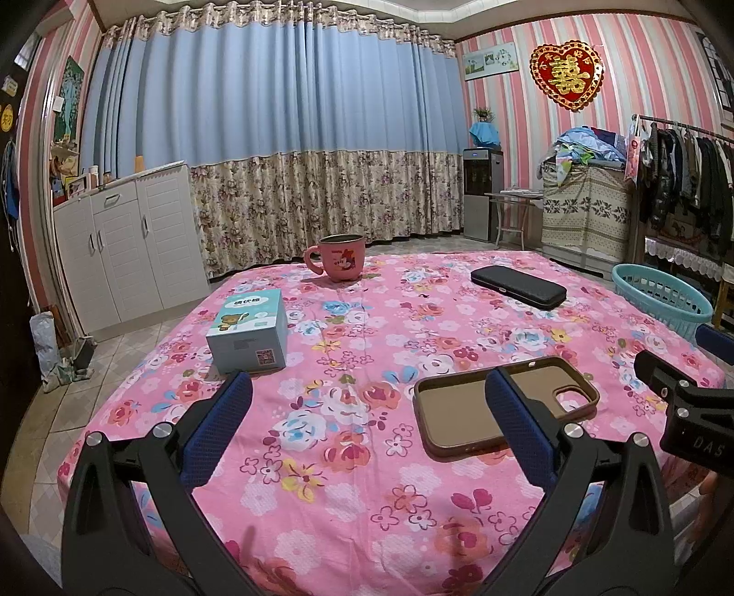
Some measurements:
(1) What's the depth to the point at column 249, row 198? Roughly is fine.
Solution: approximately 7ft
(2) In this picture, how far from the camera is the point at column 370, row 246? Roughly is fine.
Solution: approximately 9ft
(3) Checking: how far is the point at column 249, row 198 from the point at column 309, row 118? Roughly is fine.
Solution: approximately 3ft
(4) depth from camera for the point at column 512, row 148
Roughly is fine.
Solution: approximately 8ft
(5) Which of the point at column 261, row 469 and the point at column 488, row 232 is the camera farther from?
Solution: the point at column 488, row 232
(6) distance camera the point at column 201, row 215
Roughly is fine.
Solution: approximately 6ft
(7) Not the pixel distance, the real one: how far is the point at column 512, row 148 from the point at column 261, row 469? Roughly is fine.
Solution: approximately 11ft
